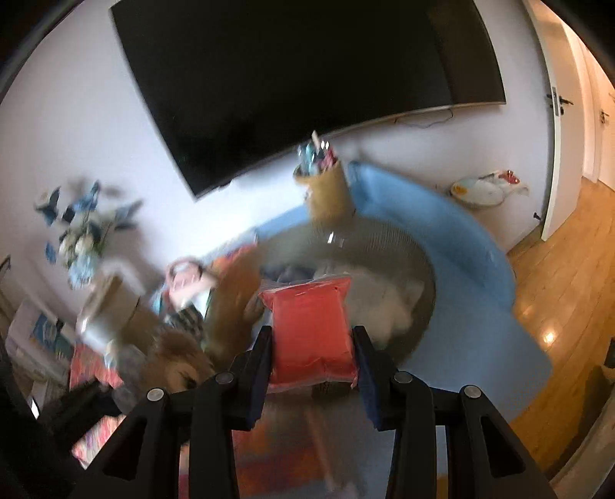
Prompt: Depth of the yellow pen cup located at (327, 192) minus depth of the spot at pixel (341, 346)?
Response: I'd say 31.3 cm.

Prompt: From the camera, how far is the blue table located at (461, 238)?
Response: Roughly 27.8 cm from the viewpoint.

Prompt: Give the pixel coordinates of a red soft packet.
Response: (311, 326)

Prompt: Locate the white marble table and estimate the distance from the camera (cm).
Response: I can't find the white marble table in this picture.

Prompt: 60 cm — is the dark TV located at (308, 77) closer than that to the camera? Return a boolean.
Response: true

